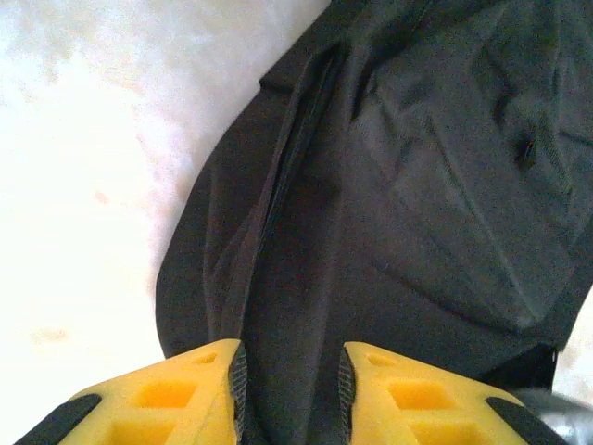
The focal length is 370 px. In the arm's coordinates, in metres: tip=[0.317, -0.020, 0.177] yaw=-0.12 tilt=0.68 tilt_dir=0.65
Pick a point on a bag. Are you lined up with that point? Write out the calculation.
Bag: pixel (449, 255)
Spot straight below the gripper: (170, 279)
Offset right in the picture ≈ 0.156 m
Offset up in the picture ≈ 0.016 m
Picture right, in the arm's axes = (cos(yaw), sin(yaw)) = (cos(-0.12), sin(-0.12)) = (0.993, -0.120)
Picture up, in the arm's axes = (-sin(yaw), cos(yaw)) = (0.120, 0.993)
Move = offset right · picture right + offset up · picture up = 0.156 · (0.993, -0.120) + 0.016 · (0.120, 0.993) = (0.157, -0.003) m
New position = tip + move = (0.317, -0.020) + (0.157, -0.003) = (0.474, -0.023) m
Distance to move = √(0.157² + (-0.003)²) = 0.157 m
Lined up (within 0.02 m)? 0.157 ≥ 0.02, so no
